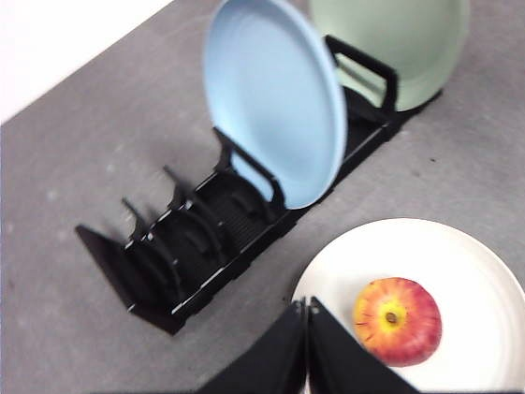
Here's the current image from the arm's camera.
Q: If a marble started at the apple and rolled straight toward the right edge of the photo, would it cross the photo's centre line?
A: No
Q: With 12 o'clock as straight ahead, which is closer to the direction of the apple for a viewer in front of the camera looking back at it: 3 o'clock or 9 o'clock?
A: 9 o'clock
